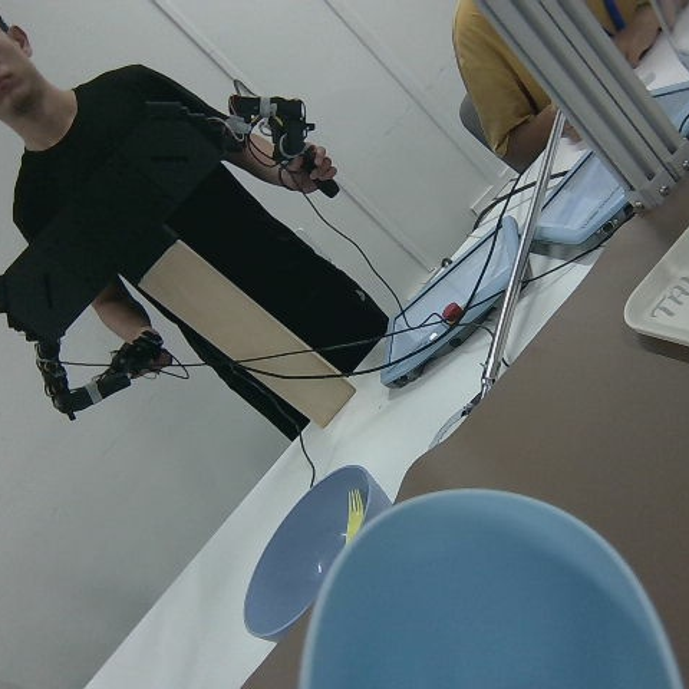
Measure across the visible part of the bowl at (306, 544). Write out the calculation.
Real span ≈ 19.6 cm
Opposite edges: (245, 626), (368, 473)
Span in pixels = sqrt((368 - 245)^2 + (626 - 473)^2) = 196 px
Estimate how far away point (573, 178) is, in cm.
102.9
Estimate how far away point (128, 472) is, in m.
2.30
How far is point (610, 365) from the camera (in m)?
0.50
